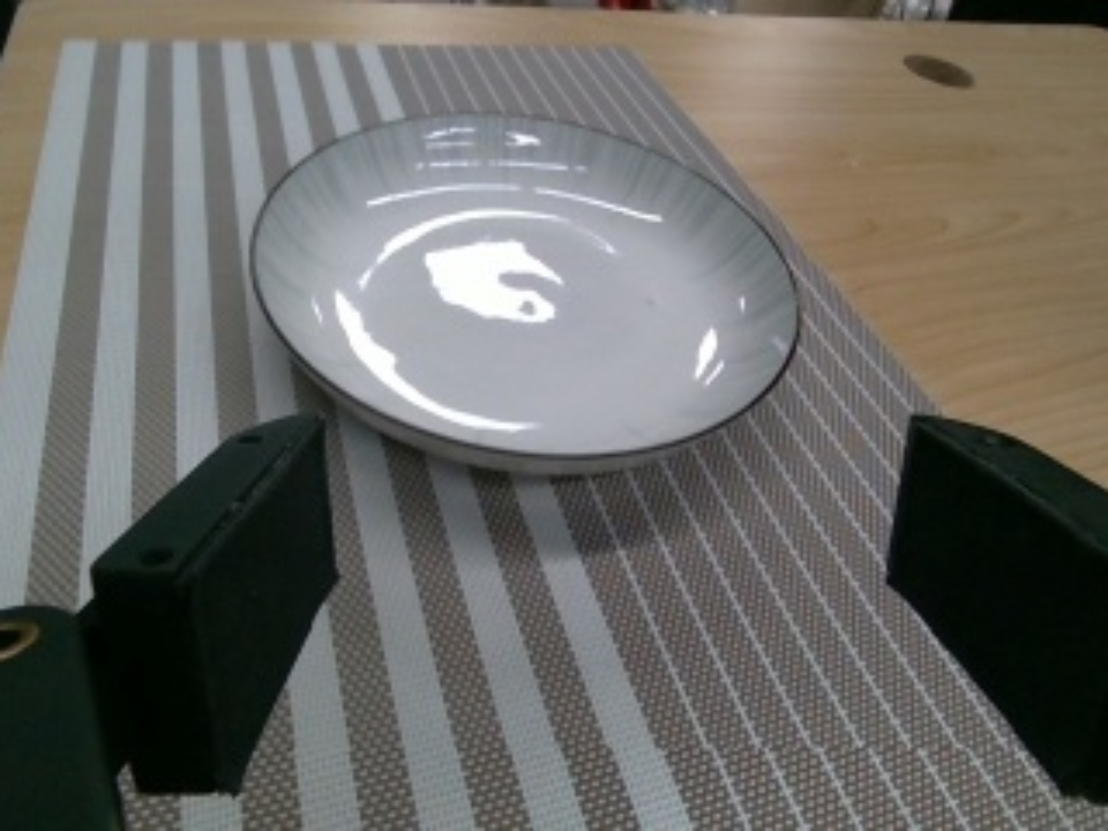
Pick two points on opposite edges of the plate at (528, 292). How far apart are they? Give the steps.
True span: about 17.1 cm
Edges: (254, 260), (797, 328)
Span in pixels = sqrt((797 - 254)^2 + (328 - 260)^2) = 547 px
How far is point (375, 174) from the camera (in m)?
0.283
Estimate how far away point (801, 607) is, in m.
0.209
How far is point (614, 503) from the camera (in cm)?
22.3
